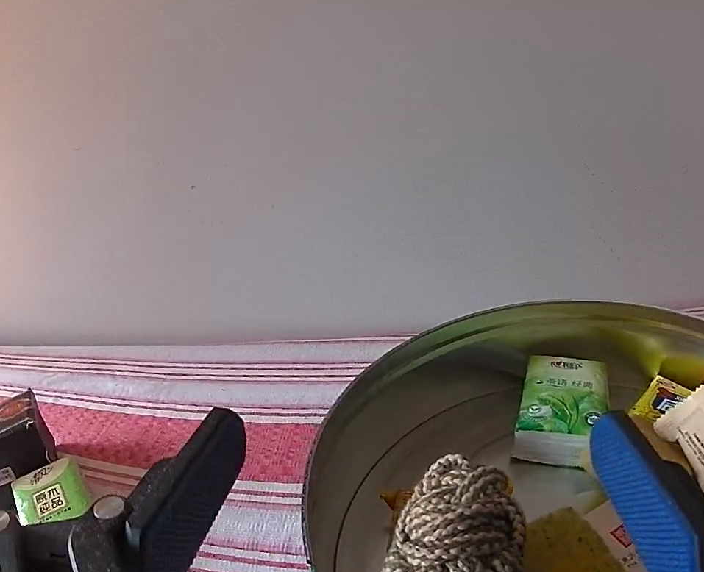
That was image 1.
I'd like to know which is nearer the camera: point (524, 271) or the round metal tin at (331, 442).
round metal tin at (331, 442)
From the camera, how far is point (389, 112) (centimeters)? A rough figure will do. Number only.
31
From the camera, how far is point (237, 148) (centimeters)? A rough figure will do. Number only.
33
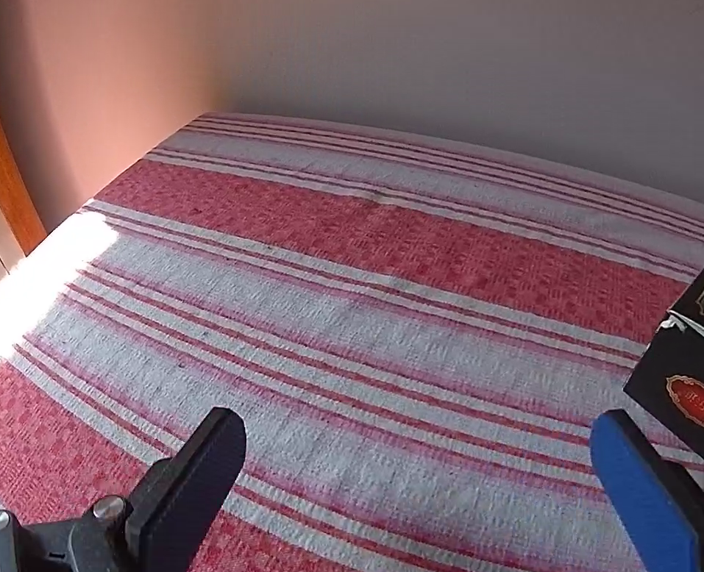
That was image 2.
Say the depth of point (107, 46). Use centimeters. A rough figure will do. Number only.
38
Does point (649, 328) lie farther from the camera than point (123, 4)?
no
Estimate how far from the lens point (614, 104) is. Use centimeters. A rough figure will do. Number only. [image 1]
29
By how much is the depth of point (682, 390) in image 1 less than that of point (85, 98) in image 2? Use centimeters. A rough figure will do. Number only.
23
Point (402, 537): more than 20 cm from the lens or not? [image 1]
no
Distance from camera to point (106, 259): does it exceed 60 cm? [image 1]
no
